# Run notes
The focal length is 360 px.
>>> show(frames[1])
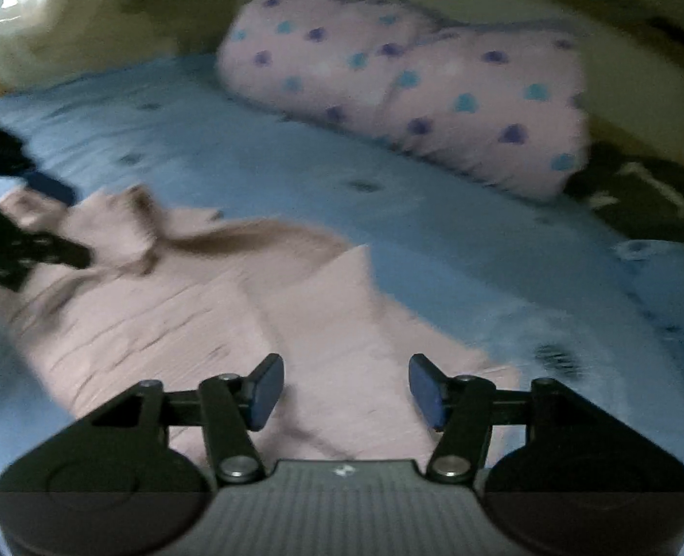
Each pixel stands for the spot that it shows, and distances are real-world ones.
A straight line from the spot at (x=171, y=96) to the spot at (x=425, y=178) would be 77 cm long.
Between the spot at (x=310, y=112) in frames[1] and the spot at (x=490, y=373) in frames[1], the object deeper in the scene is the spot at (x=310, y=112) in frames[1].
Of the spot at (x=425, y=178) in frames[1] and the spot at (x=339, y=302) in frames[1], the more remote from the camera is the spot at (x=425, y=178) in frames[1].
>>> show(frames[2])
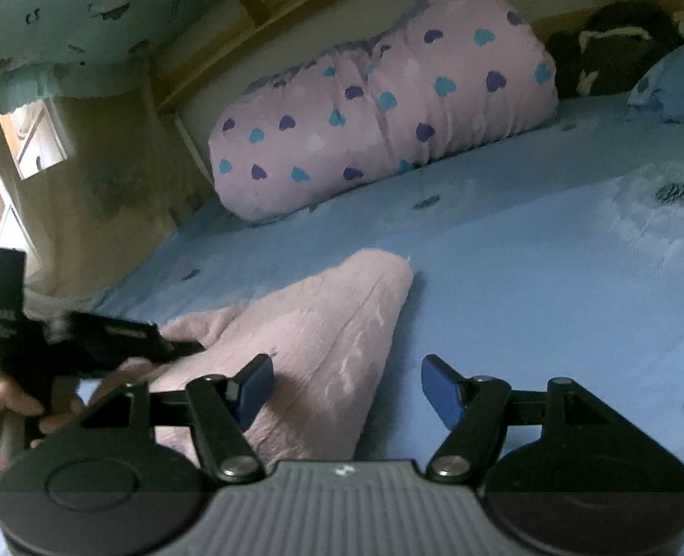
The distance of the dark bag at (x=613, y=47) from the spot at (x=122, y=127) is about 177 cm.
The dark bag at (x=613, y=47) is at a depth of 62 cm.
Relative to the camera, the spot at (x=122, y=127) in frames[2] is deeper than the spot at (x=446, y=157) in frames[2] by 47 cm.
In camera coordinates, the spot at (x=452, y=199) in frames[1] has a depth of 58 cm.
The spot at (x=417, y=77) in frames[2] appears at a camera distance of 64 cm.
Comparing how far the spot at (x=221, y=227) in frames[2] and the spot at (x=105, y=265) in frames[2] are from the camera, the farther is the spot at (x=221, y=227) in frames[2].
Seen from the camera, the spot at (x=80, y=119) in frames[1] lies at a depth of 60 cm.
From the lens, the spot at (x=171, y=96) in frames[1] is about 87 cm away.
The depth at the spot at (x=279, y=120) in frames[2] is 79 cm.
